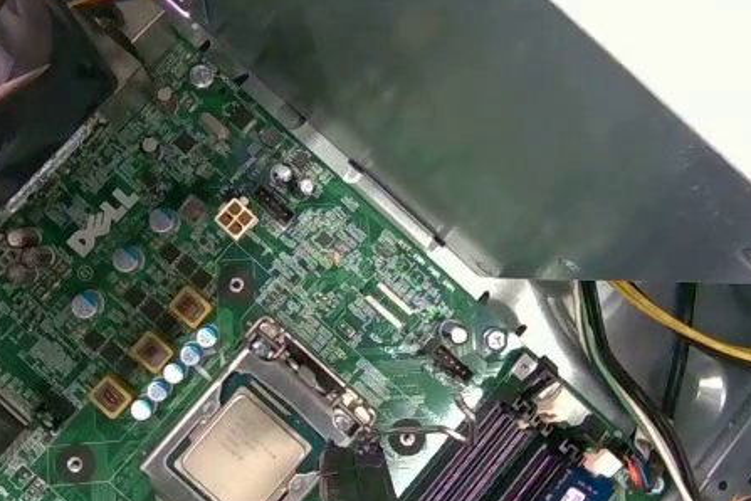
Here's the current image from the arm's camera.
If this photo were printed mirror-reversed across a two-page spread, which page would the cpu be on, right or left?
Right
Where would you grab the cpu, its left or right side, to pull it in toward the middle of the image?
Right
